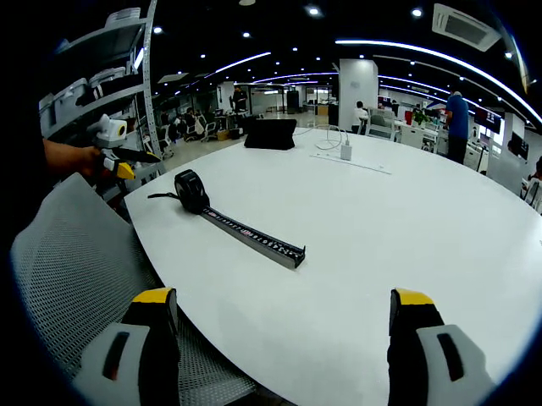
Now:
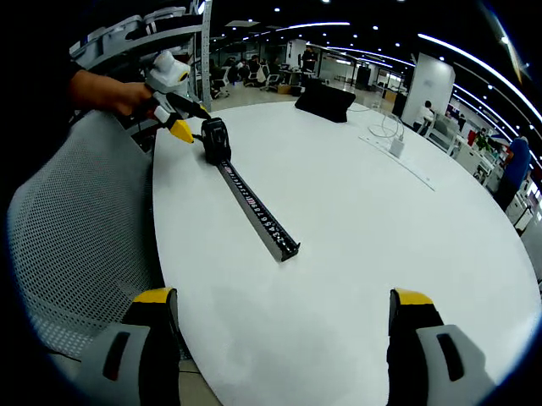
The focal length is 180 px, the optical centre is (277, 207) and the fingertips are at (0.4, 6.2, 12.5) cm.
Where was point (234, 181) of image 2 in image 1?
[222, 222]
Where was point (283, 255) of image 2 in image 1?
[295, 262]
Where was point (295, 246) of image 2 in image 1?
[302, 251]
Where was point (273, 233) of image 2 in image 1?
[278, 249]
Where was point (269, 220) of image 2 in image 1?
[270, 241]
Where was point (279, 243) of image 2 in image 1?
[287, 254]
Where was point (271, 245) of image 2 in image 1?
[279, 259]
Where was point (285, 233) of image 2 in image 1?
[289, 245]
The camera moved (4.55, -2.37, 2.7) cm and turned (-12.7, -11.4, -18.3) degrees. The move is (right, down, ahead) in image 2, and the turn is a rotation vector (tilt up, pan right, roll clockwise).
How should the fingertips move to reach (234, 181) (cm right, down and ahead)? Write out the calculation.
Same point in image 1: (222, 222)
Lens distortion: small
Without the rotation = (222, 222) rotated by (12.7, 11.4, 18.3) degrees = (263, 171)
Parallax in x = 263 - 234 = 29 px
Pixels from centre = 263 - 277 = -14 px
Depth = (focal length * move right - pixels from centre * move ahead) / parallax = (180 * 4.55 - (-14) * 2.7) / 29 = (819 - (-37.8)) / 29 = 856.8 / 29 = 29.5 cm
Right of the camera: about -7.3 cm
Down from the camera: about -4.4 cm
Offset = (right, down, depth) - fingertips = (-7.3, -4.4, 29.5) - (0.4, 6.2, 12.5) = (-7.7, -10.6, 17.0) cm
Would the fingertips close on that exact spot? no
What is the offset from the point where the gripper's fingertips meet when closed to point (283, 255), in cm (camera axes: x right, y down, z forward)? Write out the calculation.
Same point in image 1: (295, 262)
Lens distortion: small
Without the rotation = (295, 262) rotated by (12.7, 11.4, 18.3) degrees = (318, 230)
Parallax in x = 318 - 283 = 35 px
Pixels from centre = 318 - 277 = 41 px
Depth = (focal length * move right - pixels from centre * move ahead) / parallax = (180 * 4.55 - 41 * 2.7) / 35 = (819 - 110.7) / 35 = 708.3 / 35 = 20.2 cm
Right of the camera = (x - centre x) * depth / focal length = (283 - 277) * 20.2 / 180 = 0.7 cm
Down from the camera = (y - centre y) * depth / focal length = (255 - 207) * 20.2 / 180 = 5.4 cm
Offset = (right, down, depth) - fingertips = (0.7, 5.4, 20.2) - (0.4, 6.2, 12.5) = (0.3, -0.8, 7.7) cm
Would the fingertips close on that exact spot? no
